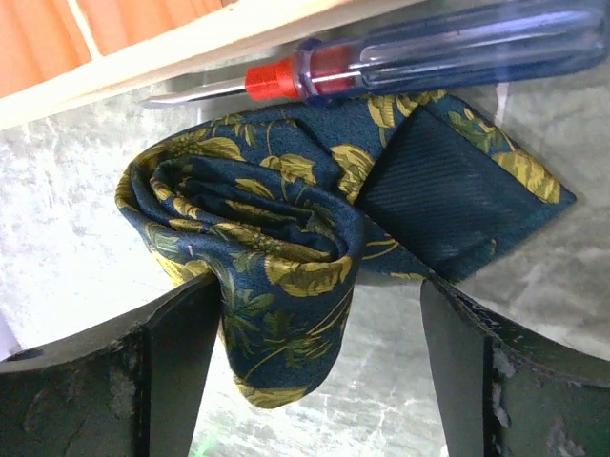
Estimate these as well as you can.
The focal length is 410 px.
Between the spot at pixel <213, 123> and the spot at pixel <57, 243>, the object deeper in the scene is the spot at pixel <57, 243>.
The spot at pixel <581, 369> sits 6 centimetres from the camera.
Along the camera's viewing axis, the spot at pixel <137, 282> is 28 centimetres out.
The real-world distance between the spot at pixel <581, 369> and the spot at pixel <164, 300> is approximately 10 centimetres.
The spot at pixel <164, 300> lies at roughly 11 centimetres from the camera.
